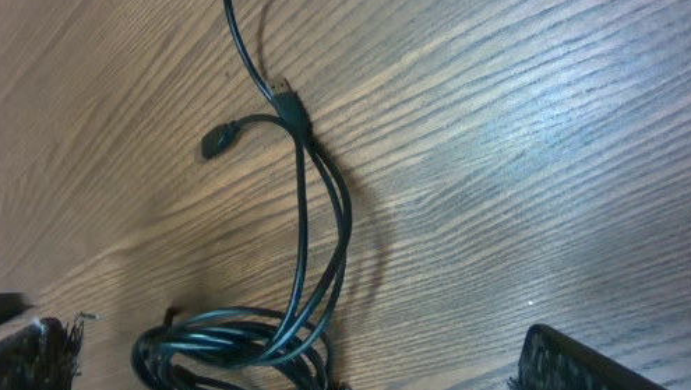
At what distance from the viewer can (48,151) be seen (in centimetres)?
41.6

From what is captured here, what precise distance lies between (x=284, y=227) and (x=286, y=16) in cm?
13.5

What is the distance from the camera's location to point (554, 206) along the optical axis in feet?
0.729

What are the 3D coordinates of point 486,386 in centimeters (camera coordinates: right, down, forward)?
(7.2, 9.8, 24.3)

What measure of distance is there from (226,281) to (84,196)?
18.0cm

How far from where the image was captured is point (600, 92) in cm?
21.0

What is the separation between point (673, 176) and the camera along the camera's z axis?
202 millimetres

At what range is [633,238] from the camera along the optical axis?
0.209 metres

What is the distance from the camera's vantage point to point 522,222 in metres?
0.229

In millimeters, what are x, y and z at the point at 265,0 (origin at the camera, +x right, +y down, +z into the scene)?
(-52, -127, 288)

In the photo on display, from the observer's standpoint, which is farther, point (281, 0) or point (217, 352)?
point (281, 0)

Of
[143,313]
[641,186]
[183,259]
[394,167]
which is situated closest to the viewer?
[641,186]

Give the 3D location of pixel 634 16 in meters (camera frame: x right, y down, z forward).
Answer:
(0.123, -0.077, 0.203)

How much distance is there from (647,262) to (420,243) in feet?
0.327

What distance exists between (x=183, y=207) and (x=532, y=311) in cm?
24.1

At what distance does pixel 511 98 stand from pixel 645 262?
92 mm

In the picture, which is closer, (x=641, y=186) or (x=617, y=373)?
(x=617, y=373)

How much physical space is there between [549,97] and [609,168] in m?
0.041

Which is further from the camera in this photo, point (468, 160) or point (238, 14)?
point (238, 14)

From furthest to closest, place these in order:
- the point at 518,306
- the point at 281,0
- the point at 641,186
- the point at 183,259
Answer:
the point at 183,259 > the point at 281,0 > the point at 518,306 > the point at 641,186

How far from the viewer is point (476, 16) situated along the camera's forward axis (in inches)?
9.09

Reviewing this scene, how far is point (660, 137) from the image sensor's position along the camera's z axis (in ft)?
0.664

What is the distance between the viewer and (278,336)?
0.236 metres
